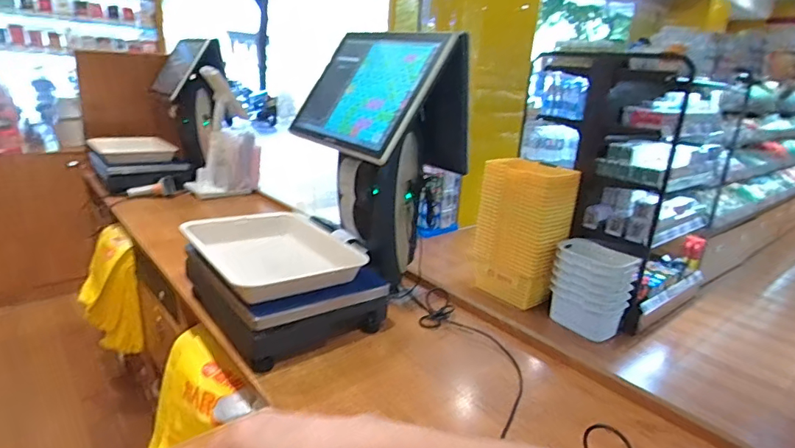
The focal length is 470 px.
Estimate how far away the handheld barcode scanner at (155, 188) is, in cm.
161.8
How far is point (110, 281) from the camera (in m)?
1.373
